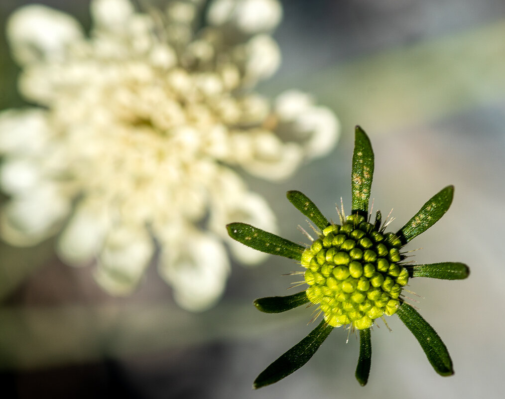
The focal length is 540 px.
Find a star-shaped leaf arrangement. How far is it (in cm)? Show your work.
Pixel: (354, 271)
Opposite edges: (277, 381), (368, 138)
Apparent size = √((368 − 277)² + (381 − 138)²) = 259 px
Physical size ≈ 2.7 cm
Depth = focal length × physical size ÷ apparent size = 540 × 2.7 ÷ 259 = 5.6 cm
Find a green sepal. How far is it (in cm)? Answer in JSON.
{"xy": [362, 172], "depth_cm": 5.7}
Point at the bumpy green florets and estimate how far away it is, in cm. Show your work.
Pixel: (355, 273)
Opposite edges: (350, 215), (359, 329)
Apparent size = √((359 − 350)² + (329 − 215)²) = 114 px
Physical size ≈ 1.2 cm
Depth = focal length × physical size ÷ apparent size = 540 × 1.2 ÷ 114 = 5.7 cm
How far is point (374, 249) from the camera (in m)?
0.057
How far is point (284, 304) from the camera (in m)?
0.058
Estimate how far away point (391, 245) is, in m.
0.058
